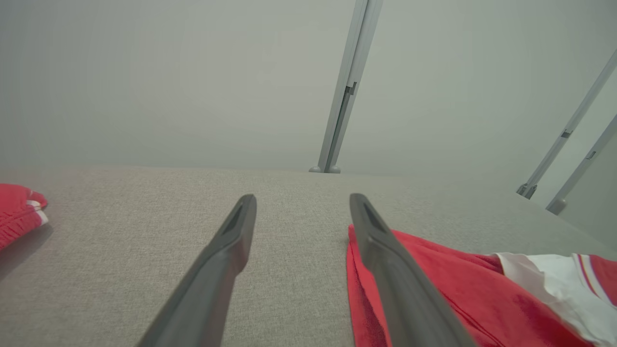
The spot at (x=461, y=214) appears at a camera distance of 0.373 metres.
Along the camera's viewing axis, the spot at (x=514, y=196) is 0.528 metres out.
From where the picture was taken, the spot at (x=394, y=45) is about 0.625 metres away.
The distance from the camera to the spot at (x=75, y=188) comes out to 0.279 metres.
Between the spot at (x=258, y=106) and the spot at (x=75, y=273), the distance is 0.502 metres.
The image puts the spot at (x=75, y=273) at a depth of 0.179 metres.
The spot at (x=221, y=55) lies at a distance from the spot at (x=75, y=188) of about 0.393 metres.
